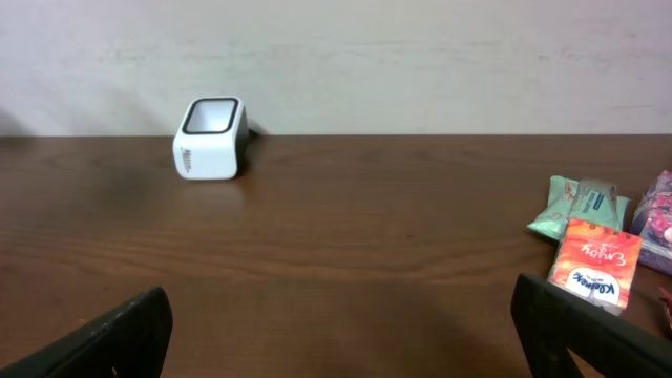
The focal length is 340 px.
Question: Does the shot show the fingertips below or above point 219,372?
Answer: above

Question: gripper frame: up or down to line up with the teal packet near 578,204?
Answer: down

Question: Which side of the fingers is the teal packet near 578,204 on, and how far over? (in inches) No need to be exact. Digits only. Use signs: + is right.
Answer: 10

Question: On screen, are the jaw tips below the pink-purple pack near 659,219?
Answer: yes

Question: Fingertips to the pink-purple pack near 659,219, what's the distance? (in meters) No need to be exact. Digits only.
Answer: 0.36

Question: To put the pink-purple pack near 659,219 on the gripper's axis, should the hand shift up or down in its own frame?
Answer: down

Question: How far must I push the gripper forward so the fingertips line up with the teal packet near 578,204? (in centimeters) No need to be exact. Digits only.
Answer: 24

